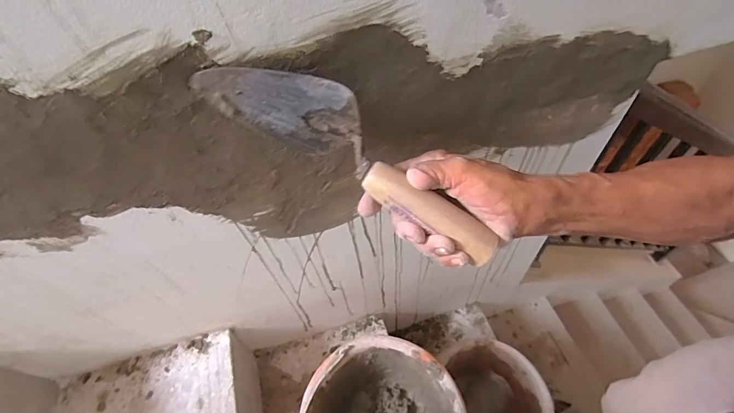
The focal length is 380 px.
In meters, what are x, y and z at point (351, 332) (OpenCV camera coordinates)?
(-0.033, 0.273, 0.816)

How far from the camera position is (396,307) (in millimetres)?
835

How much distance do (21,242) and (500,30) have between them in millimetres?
521

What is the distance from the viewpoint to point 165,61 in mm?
284

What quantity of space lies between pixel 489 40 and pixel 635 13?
17.0 centimetres

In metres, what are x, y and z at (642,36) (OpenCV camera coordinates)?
(0.308, -0.189, 0.422)

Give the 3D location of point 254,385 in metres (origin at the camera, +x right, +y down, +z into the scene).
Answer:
(-0.211, 0.334, 0.704)

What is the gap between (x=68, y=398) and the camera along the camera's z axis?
62.1 cm

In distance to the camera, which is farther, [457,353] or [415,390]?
[457,353]

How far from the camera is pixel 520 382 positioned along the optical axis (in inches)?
30.92

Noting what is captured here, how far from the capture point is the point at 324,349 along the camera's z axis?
0.807 metres

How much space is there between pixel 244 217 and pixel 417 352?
0.373 meters

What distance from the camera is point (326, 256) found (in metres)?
0.592

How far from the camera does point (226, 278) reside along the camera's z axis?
54.9cm

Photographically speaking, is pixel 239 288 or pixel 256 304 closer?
pixel 239 288

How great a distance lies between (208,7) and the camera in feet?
0.869

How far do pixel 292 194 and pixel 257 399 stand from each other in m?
0.457

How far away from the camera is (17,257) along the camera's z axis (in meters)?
0.397

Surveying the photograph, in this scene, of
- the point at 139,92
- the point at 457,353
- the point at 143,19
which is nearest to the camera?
the point at 143,19

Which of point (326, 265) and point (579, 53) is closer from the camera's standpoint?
point (579, 53)

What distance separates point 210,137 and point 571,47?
38.5 cm

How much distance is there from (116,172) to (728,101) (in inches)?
42.78

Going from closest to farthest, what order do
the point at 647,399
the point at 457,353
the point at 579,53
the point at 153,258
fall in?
the point at 579,53
the point at 153,258
the point at 647,399
the point at 457,353
